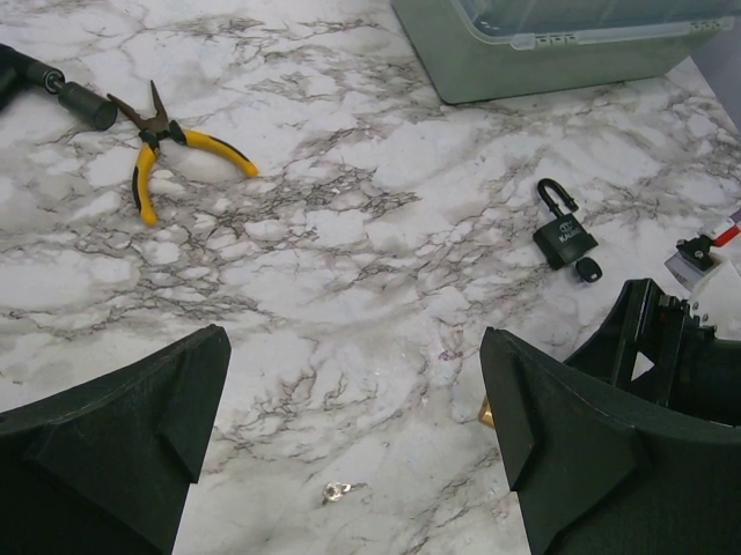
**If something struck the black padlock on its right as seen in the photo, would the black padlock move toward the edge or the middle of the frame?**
the middle

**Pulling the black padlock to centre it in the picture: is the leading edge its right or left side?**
left

